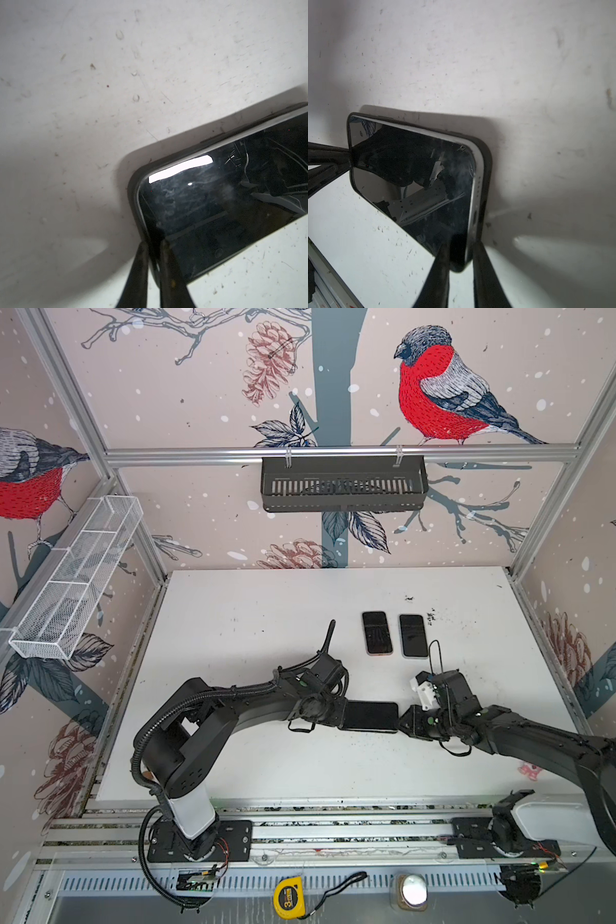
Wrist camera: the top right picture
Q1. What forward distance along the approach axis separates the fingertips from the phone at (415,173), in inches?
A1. 1.2

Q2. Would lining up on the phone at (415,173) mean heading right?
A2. no

